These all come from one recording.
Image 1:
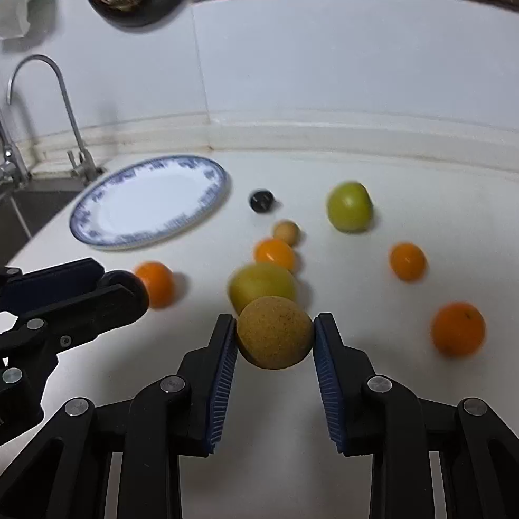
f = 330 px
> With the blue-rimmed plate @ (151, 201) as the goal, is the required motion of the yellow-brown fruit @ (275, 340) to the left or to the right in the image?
Left
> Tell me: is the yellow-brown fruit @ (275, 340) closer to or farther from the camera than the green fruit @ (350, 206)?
Closer
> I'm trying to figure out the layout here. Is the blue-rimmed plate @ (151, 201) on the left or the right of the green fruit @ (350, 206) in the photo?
Left
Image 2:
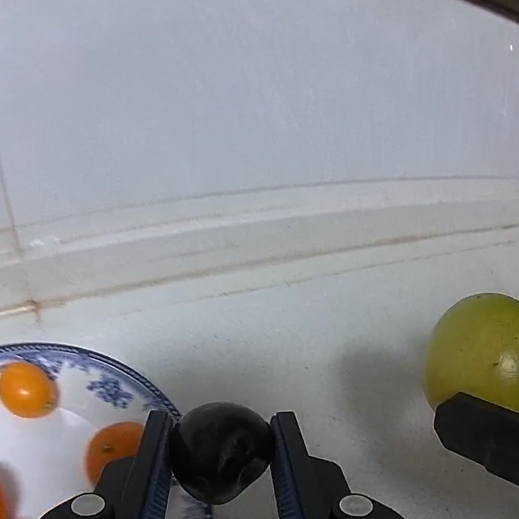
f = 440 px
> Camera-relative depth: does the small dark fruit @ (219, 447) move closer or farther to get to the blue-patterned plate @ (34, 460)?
Farther
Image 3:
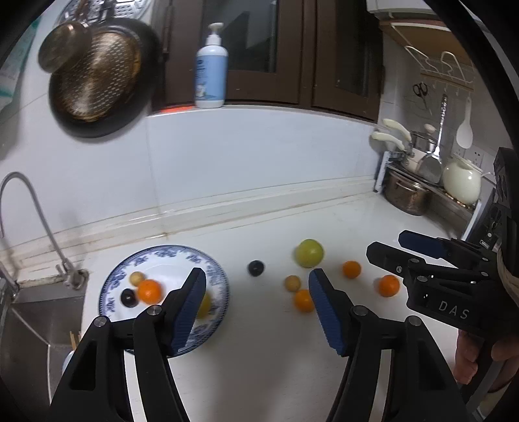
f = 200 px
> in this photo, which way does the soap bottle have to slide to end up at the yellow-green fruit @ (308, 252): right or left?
Right
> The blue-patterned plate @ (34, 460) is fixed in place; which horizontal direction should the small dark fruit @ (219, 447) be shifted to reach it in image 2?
Left
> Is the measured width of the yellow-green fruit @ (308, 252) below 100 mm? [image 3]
Yes
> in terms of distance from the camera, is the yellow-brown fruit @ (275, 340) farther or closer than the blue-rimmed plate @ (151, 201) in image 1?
Closer
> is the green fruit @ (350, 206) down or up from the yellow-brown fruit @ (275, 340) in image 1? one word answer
Up
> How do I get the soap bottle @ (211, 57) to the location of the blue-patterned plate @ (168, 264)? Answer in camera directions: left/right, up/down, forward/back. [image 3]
Left by 76 mm, down by 379 mm, forward by 58 mm
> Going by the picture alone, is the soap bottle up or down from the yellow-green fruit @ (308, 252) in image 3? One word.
Up
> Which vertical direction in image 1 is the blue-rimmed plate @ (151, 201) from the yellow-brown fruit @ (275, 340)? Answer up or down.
Up
